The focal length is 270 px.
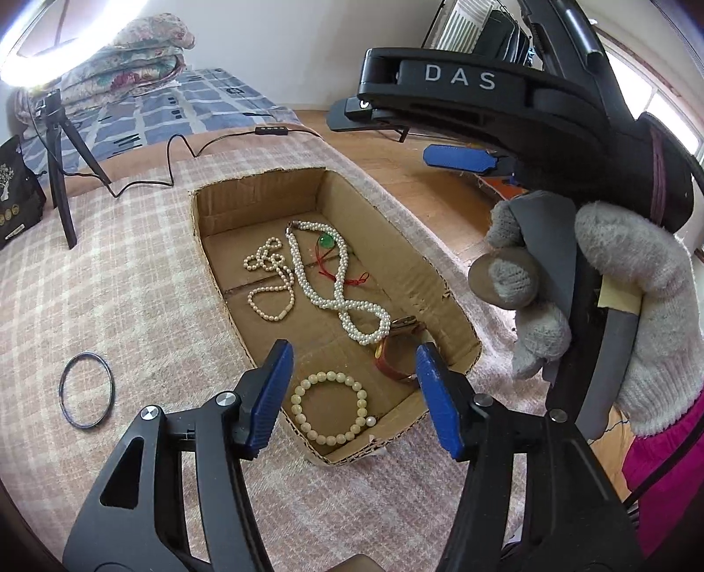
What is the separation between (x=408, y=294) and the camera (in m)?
0.271

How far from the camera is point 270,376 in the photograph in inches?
3.50

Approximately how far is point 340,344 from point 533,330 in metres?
0.167

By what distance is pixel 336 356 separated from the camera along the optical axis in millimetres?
223

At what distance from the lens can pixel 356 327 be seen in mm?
247

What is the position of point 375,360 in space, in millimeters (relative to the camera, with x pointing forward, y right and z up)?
(222, 20, -70)

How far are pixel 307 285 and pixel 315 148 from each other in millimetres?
326

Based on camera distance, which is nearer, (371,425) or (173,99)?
(371,425)

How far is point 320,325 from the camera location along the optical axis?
0.787ft

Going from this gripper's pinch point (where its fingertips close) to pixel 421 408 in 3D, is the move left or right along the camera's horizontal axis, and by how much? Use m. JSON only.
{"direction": "right", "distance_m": 0.047}

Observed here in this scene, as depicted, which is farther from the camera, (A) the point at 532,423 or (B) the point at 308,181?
(B) the point at 308,181

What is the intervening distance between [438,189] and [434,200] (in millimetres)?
151

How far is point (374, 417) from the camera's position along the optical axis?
0.195 metres

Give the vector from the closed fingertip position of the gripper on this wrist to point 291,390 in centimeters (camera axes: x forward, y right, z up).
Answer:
(6.1, -4.6, -5.3)

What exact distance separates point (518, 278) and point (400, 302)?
190 millimetres

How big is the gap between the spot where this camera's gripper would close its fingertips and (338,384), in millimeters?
92

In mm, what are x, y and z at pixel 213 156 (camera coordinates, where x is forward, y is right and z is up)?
(373, -228, 198)

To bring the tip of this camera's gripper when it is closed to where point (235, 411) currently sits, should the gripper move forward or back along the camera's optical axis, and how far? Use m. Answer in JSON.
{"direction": "back", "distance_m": 0.061}

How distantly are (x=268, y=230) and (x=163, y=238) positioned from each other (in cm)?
12.5

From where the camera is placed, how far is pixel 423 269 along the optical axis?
254mm

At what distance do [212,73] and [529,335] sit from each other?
1.445 metres

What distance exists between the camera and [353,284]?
0.280 m

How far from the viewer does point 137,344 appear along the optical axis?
6.81 inches

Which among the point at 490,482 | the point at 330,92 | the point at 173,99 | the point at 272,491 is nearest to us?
the point at 490,482

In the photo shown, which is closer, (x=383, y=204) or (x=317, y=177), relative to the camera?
(x=317, y=177)

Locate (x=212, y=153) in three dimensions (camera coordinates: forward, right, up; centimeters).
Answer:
(37.9, -23.4, 20.7)

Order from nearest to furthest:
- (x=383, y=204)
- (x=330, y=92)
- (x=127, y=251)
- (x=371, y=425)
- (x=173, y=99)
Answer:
1. (x=371, y=425)
2. (x=127, y=251)
3. (x=383, y=204)
4. (x=173, y=99)
5. (x=330, y=92)
